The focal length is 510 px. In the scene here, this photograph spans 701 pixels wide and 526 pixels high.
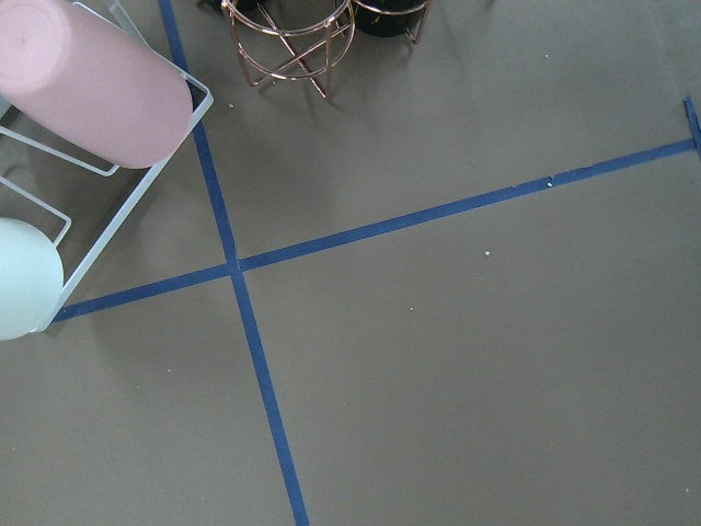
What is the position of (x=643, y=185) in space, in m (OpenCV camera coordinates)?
(0.244, -0.066, 0.422)

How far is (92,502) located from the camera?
1.254ft

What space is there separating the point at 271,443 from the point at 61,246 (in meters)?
0.223

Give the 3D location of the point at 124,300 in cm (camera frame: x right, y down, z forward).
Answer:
(-17.5, 2.8, 39.5)

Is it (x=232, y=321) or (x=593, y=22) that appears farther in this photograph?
(x=593, y=22)

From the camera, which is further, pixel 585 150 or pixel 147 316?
pixel 585 150

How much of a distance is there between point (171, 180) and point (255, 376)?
16.9 cm

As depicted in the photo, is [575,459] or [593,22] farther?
[593,22]

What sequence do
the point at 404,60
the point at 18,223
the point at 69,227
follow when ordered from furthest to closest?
the point at 404,60
the point at 69,227
the point at 18,223

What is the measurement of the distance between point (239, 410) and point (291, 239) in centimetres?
13.9

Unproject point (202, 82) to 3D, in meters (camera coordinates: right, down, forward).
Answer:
(-0.120, -0.148, 0.412)

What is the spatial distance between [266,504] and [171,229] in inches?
8.87

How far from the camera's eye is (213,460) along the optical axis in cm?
38.9

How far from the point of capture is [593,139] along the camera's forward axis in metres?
0.423

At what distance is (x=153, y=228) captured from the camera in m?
0.401

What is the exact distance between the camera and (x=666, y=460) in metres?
0.405

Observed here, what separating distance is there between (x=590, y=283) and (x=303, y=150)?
25.7 cm

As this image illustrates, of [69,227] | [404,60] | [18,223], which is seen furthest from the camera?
[404,60]

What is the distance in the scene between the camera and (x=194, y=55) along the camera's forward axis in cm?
41.3

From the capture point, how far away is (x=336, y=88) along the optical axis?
1.367 feet

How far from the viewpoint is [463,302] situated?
16.05 inches

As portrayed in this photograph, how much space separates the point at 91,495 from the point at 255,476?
4.88 inches

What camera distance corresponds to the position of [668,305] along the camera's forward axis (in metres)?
0.415
